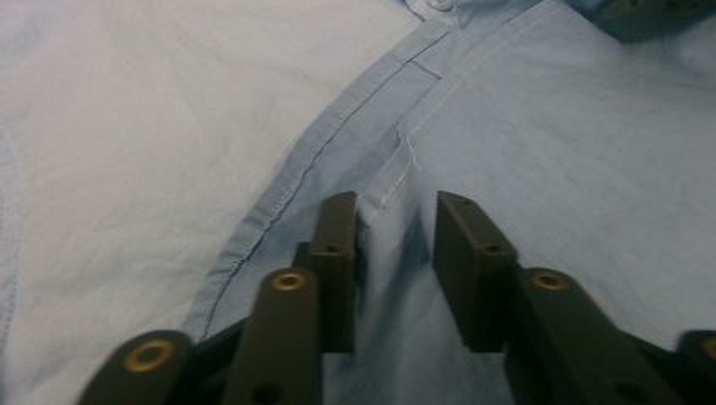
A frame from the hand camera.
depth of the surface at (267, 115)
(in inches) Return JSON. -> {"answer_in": 4.6}
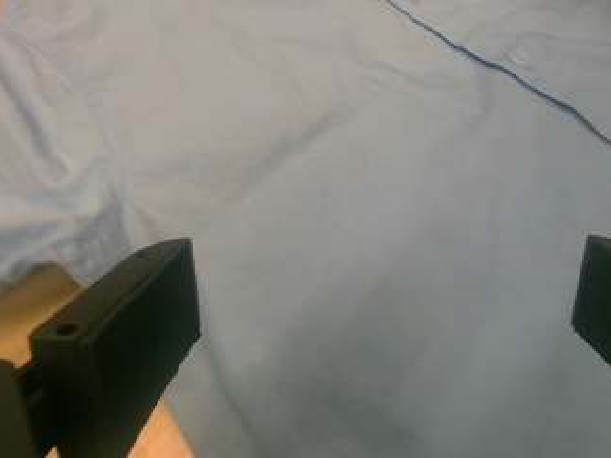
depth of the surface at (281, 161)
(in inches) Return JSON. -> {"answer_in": 7.7}
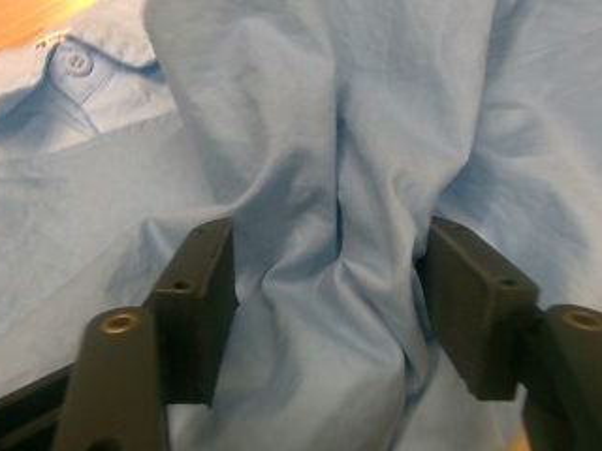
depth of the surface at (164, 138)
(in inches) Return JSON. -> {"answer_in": 5.9}
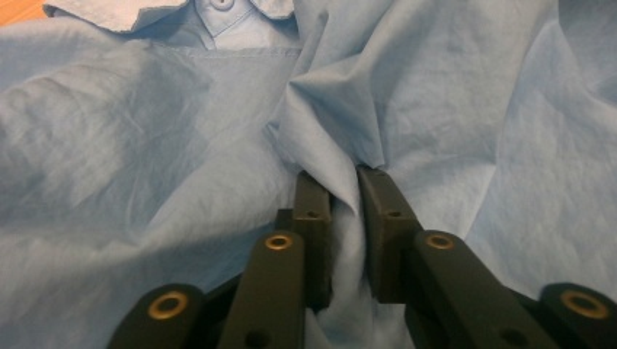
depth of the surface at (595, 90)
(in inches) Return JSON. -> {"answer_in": 4.6}
